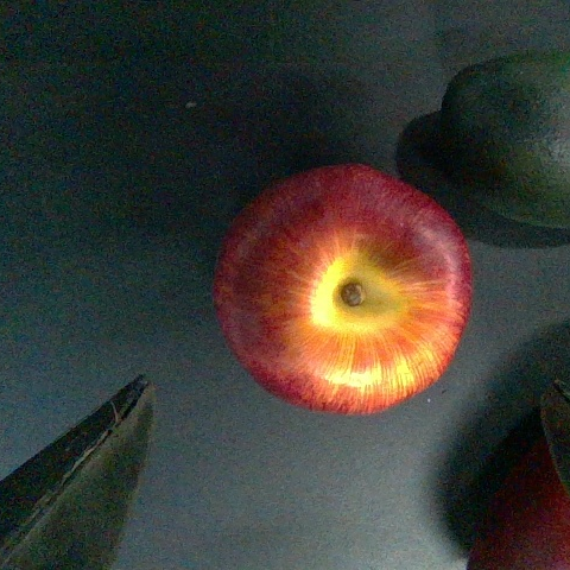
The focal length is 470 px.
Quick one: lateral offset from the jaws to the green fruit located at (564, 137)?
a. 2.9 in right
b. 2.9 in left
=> a.
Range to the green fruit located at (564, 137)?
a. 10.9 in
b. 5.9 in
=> b.
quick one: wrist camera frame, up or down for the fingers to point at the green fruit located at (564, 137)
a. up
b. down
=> a.
